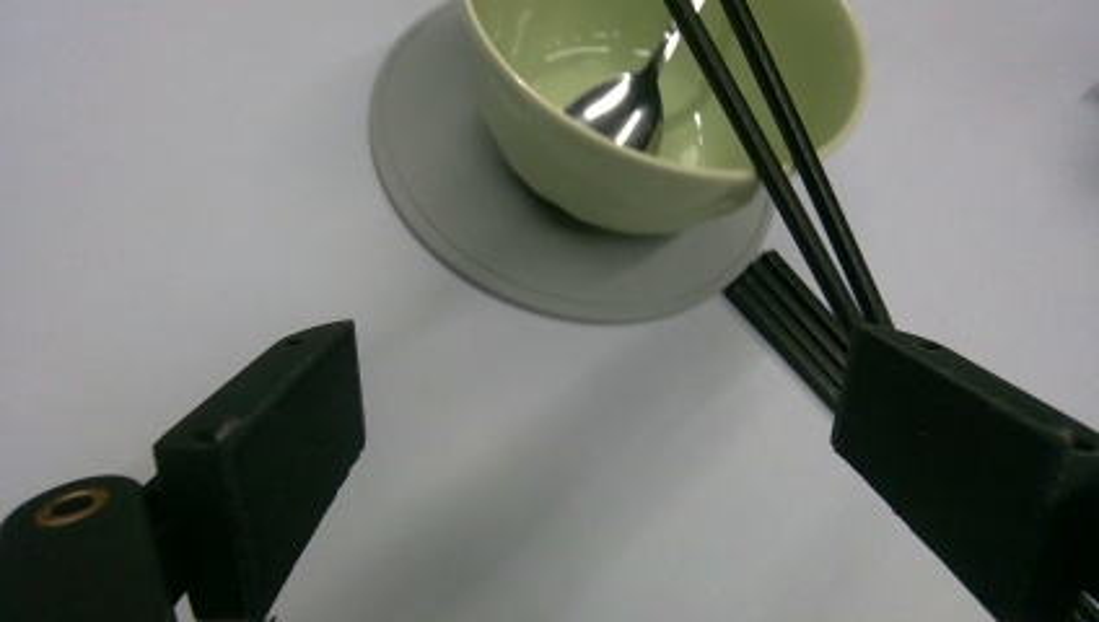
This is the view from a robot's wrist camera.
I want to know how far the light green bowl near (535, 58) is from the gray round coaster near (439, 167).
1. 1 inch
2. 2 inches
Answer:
2
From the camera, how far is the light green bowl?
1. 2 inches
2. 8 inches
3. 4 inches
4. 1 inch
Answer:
2
